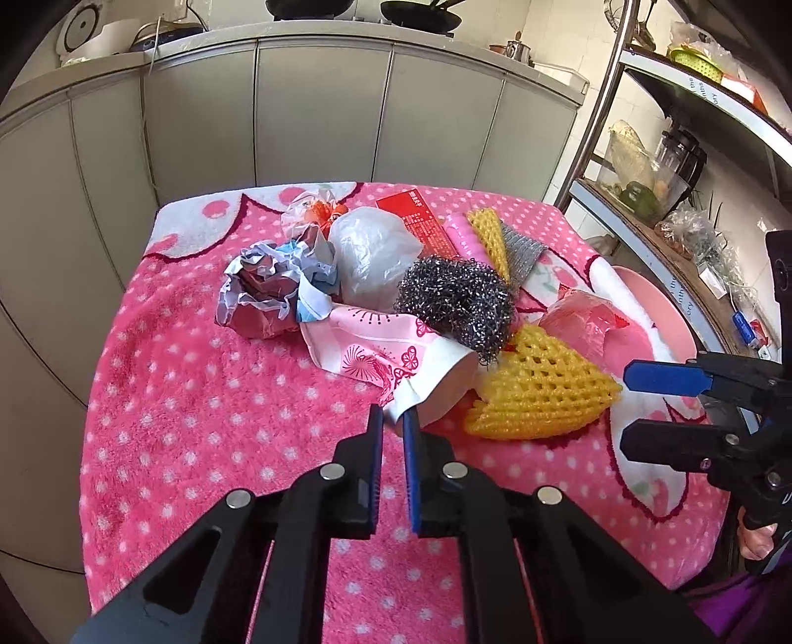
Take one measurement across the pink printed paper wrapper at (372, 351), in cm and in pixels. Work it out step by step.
Real size ~ 7.4 cm
Edges: (319, 320), (457, 401)
Apparent size = sqrt((457 - 319)**2 + (401 - 320)**2) = 160 px
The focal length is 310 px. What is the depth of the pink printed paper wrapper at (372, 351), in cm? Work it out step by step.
Depth = focal length * real size / apparent size = 310 * 7.4 / 160 = 14.3 cm
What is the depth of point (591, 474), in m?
0.149
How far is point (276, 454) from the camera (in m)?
0.134
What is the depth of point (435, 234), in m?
0.223
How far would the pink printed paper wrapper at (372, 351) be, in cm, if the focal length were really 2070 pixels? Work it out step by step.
Depth = focal length * real size / apparent size = 2070 * 7.4 / 160 = 95.7 cm
